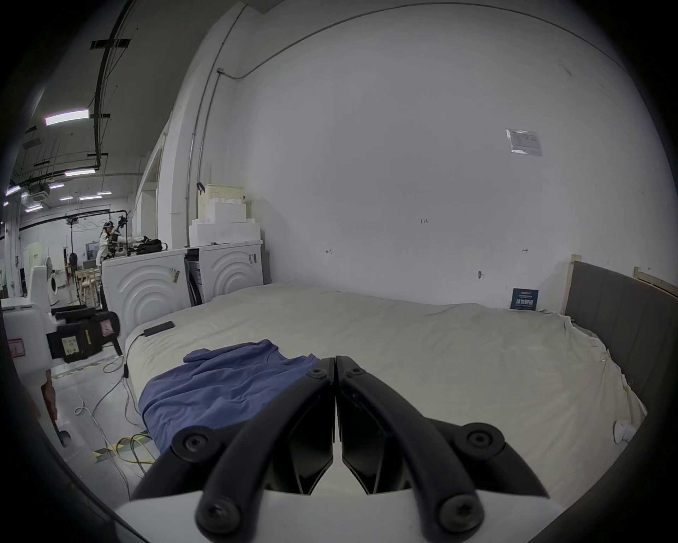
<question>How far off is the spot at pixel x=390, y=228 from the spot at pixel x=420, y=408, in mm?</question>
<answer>990 millimetres</answer>
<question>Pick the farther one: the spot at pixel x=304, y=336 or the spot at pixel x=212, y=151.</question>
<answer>the spot at pixel x=212, y=151</answer>
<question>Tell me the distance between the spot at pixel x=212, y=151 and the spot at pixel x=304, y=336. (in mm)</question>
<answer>2310 millimetres</answer>
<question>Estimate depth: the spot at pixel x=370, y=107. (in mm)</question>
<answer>1054 millimetres</answer>
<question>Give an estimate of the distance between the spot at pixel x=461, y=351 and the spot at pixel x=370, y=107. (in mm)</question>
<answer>1480 millimetres</answer>
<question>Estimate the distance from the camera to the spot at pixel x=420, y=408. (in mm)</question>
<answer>359 millimetres</answer>
